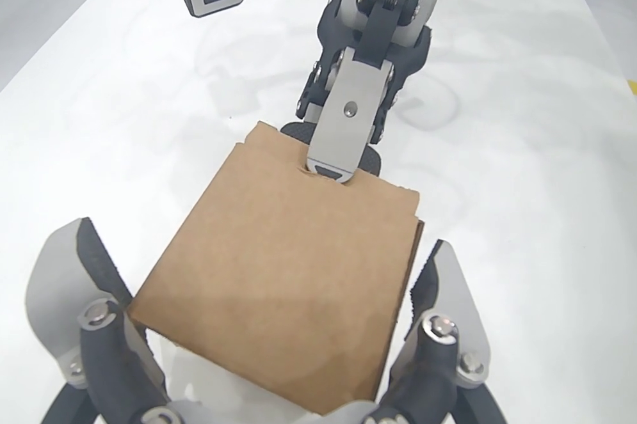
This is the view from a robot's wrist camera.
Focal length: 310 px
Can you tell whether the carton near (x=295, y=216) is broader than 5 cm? yes
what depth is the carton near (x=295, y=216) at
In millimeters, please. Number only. 116
